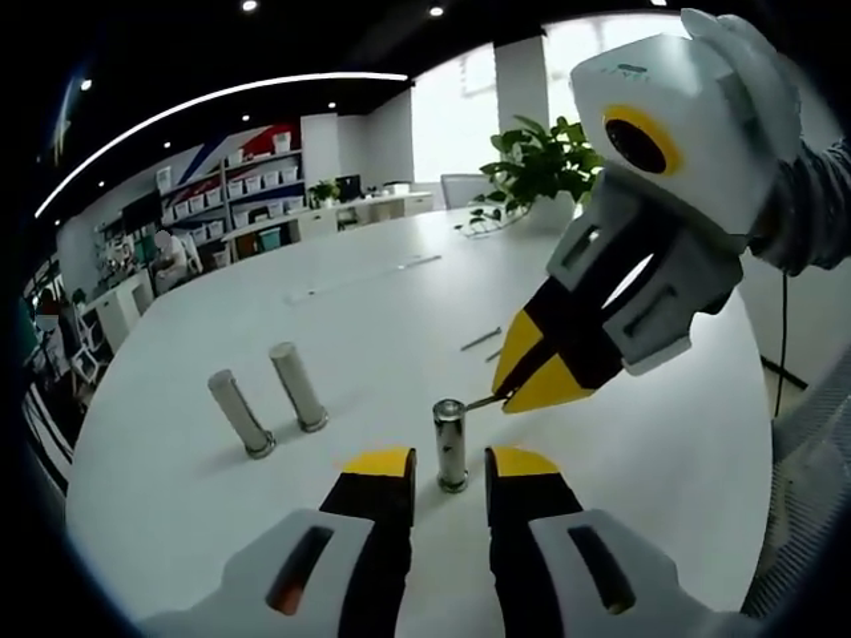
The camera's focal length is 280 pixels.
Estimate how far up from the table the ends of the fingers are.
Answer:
The drop is 4.2 centimeters.
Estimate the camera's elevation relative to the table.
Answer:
It's 15.0 centimeters up.
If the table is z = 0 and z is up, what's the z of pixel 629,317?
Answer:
It's 10.2 centimeters up.
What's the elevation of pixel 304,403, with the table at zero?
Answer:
It's 2.5 centimeters up.
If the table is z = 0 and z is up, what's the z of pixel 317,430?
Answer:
Its height is 0.0 centimeters.
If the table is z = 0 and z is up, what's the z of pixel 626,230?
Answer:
Its height is 13.3 centimeters.
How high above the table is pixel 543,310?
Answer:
It's 8.9 centimeters up.
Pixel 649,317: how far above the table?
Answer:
Its height is 10.5 centimeters.
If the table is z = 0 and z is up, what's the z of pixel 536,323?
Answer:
It's 8.4 centimeters up.
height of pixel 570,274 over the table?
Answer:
Its height is 10.8 centimeters.
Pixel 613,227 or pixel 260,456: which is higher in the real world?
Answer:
Pixel 613,227 is higher.
